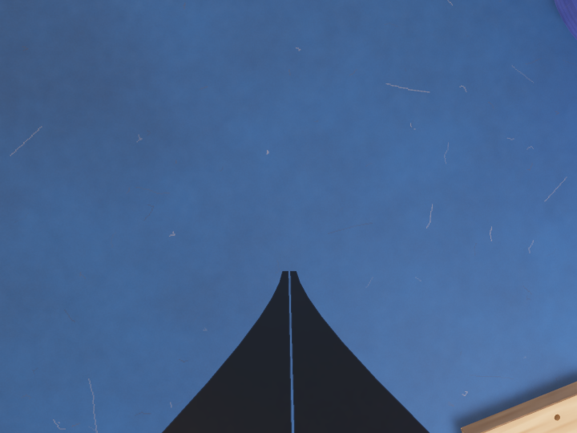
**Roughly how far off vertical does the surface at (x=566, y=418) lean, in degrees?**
90

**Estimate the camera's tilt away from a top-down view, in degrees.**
6

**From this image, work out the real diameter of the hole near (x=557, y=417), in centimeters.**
0.4

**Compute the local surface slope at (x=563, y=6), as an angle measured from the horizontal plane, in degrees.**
74

